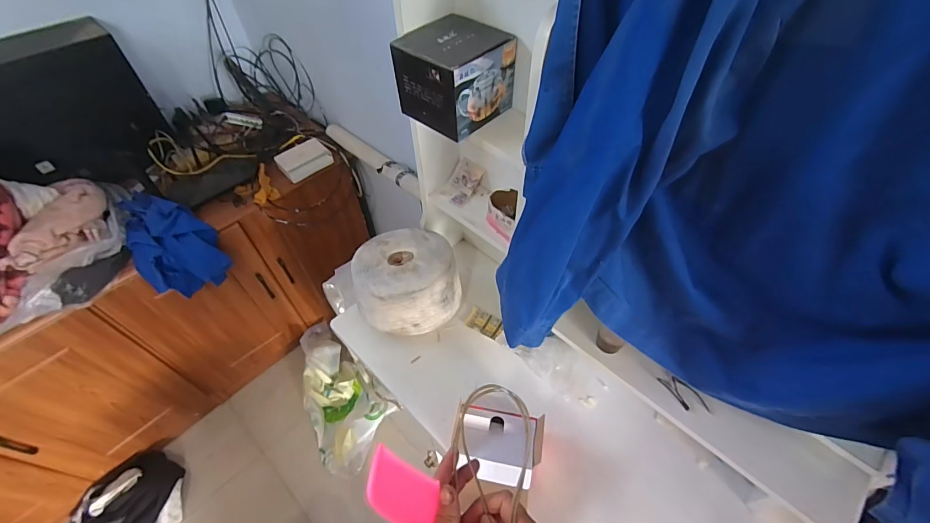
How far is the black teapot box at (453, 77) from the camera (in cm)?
59.9
